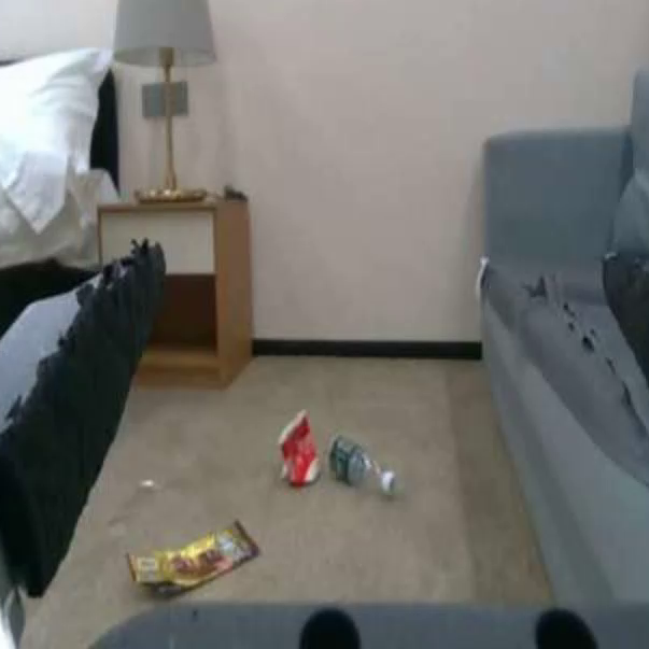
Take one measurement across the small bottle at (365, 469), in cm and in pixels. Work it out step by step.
Actual span ≈ 15.7 cm
Edges: (328, 451), (395, 485)
Span in the image = √((395 − 328)² + (485 − 451)²) = 75 px
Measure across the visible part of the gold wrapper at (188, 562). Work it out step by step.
Actual span ≈ 20.5 cm
Edges: (134, 580), (255, 542)
Span in the image = √((255 − 134)² + (580 − 542)²) = 127 px
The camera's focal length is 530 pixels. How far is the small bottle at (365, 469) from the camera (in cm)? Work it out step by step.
Distance = focal length × actual span ÷ span in the image = 530 × 15.7 ÷ 75 = 110.9 cm
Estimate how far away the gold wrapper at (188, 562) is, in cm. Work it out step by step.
Distance = focal length × actual span ÷ span in the image = 530 × 20.5 ÷ 127 = 85.6 cm
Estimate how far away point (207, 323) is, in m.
1.889
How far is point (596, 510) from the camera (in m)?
0.504
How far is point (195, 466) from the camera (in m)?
1.201
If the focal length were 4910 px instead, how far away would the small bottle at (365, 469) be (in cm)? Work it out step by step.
Distance = focal length × actual span ÷ span in the image = 4910 × 15.7 ÷ 75 = 1027.8 cm
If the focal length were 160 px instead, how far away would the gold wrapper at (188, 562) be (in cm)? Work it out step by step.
Distance = focal length × actual span ÷ span in the image = 160 × 20.5 ÷ 127 = 25.8 cm
